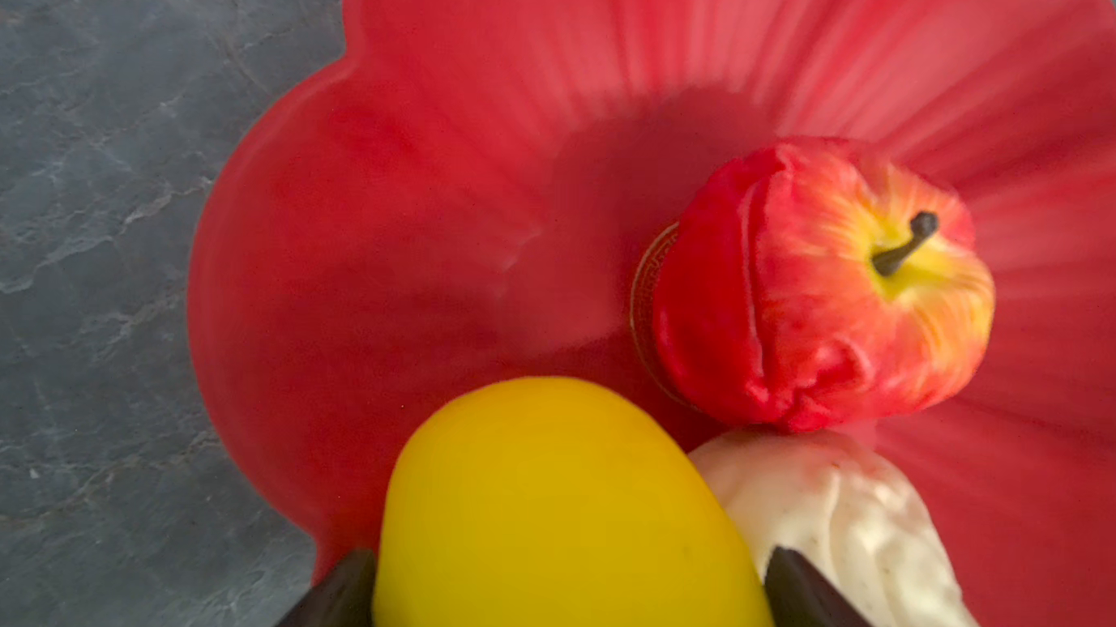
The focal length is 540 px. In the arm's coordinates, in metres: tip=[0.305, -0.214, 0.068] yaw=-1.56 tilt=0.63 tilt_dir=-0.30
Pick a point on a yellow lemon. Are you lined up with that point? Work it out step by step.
Yellow lemon: at (572, 607)
Going straight down, the gripper lands at: (571, 578)
Gap right in the picture: about -0.005 m
Gap up in the picture: about 0.006 m (as if seen from straight overhead; perspective puts the point's pixel below the landing spot)
Picture right, in the arm's axes = (cos(yaw), sin(yaw)) = (cos(-1.56), sin(-1.56)) = (0.011, -1.000)
Picture up, in the arm's axes = (-sin(yaw), cos(yaw)) = (1.000, 0.011)
Move = gap right * picture right + gap up * picture up = -0.005 * (0.011, -1.000) + 0.006 * (1.000, 0.011) = (0.006, 0.005) m
New position = tip + move = (0.305, -0.214) + (0.006, 0.005) = (0.311, -0.209) m
Distance to move = sqrt(0.006^2 + 0.005^2) = 0.008 m
Lined up (within 0.02 m)? 0.008 < 0.02, so yes
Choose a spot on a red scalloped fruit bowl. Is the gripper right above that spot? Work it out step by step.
Red scalloped fruit bowl: at (626, 0)
Going straight down, the gripper lands at: (571, 578)
Gap right in the picture: about 0.026 m
Gap up in the picture: about 0.129 m
Picture right, in the arm's axes = (cos(yaw), sin(yaw)) = (cos(-1.56), sin(-1.56)) = (0.011, -1.000)
Picture up, in the arm's axes = (-sin(yaw), cos(yaw)) = (1.000, 0.011)
Move = gap right * picture right + gap up * picture up = 0.026 * (0.011, -1.000) + 0.129 * (1.000, 0.011) = (0.129, -0.025) m
New position = tip + move = (0.305, -0.214) + (0.129, -0.025) = (0.434, -0.239) m
Distance to move = sqrt(0.129^2 + (-0.025)^2) = 0.131 m
Lined up (within 0.02 m)? 0.131 >= 0.02, so no
